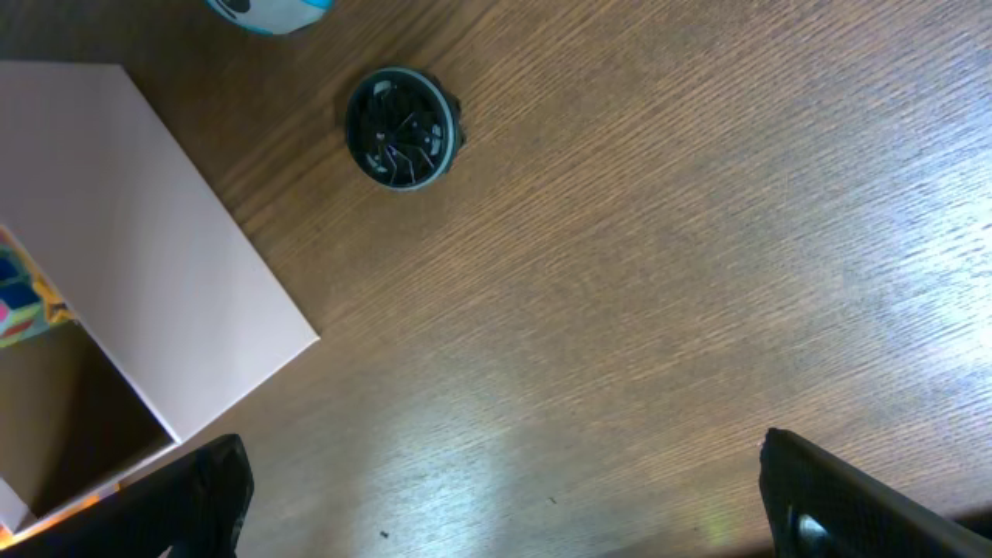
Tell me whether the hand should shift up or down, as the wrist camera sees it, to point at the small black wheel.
up

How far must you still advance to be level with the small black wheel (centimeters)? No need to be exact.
16 centimeters

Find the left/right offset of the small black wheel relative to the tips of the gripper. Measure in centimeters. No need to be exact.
left by 4 centimeters

